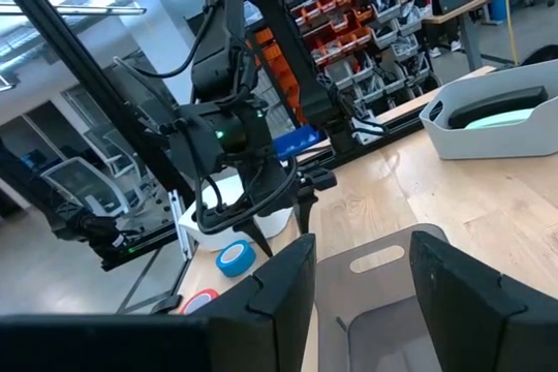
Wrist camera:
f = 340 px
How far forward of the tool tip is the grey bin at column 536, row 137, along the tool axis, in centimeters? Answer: Approx. 33.6 cm.
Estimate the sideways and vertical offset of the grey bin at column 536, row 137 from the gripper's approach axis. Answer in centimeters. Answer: Right by 25.9 cm and down by 3.5 cm.
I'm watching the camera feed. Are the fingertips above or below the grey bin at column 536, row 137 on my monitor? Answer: Below.
